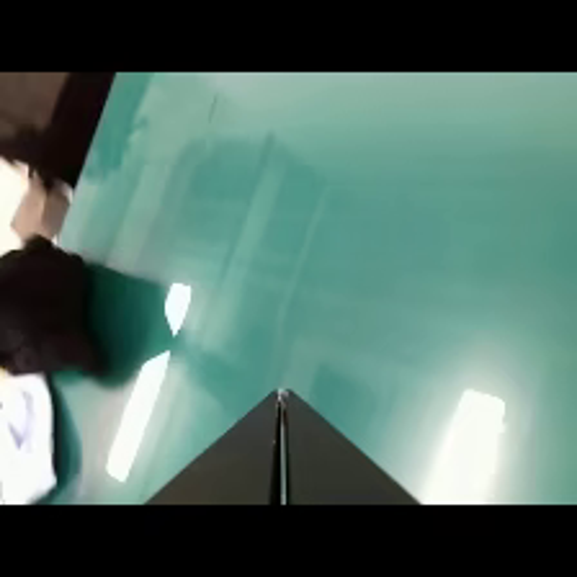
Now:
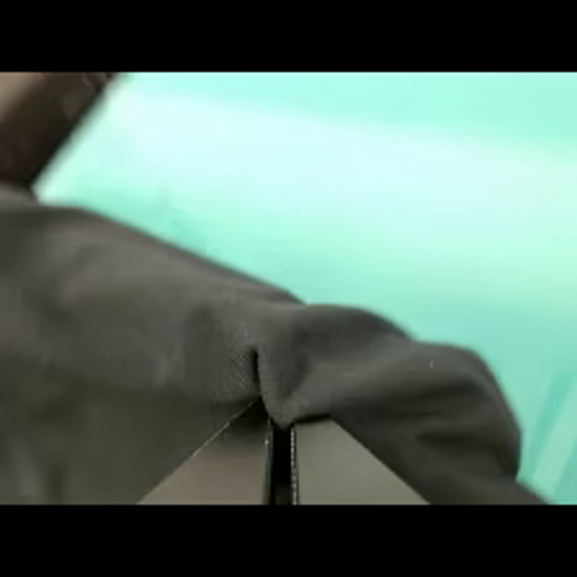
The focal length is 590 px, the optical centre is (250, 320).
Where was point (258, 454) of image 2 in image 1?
on the gripper
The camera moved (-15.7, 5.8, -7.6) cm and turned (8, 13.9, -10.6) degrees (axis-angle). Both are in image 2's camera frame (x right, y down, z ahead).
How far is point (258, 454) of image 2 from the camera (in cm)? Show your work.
Same point in image 1: it moves with the camera, so can't triangulate
Estimated depth ≈ 12.7 cm
